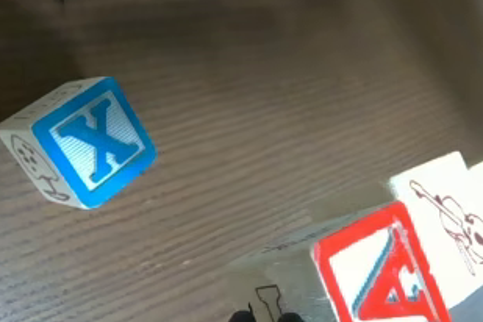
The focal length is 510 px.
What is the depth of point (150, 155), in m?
0.162
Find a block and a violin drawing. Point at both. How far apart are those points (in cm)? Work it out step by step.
Block: pixel (78, 143), depth ≈ 14.5 cm
Violin drawing: pixel (463, 225), depth ≈ 13.1 cm
Difference in the image plane ≈ 10.7 cm
Depth difference = 14.5 - 13.1 = 1.4 cm
Distance = √(difference in the image plane² + depth difference²) = √(10.7² + 1.4²) = 10.8 cm
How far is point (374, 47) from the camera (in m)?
0.302
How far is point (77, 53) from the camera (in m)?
0.175
